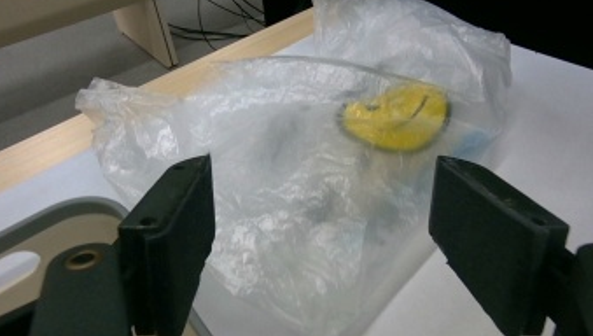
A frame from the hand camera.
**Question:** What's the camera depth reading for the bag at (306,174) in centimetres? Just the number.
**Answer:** 27.4

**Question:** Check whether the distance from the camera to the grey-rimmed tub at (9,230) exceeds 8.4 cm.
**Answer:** yes

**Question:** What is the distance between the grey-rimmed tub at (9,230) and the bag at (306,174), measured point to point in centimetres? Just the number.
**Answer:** 18.2

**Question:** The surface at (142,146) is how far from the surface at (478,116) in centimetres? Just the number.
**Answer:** 29.7

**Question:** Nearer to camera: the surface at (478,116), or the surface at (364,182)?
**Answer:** surface at (364,182)

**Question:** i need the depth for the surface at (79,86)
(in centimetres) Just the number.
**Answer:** 175.1

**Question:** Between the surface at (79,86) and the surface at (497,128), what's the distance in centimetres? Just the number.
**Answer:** 187.4

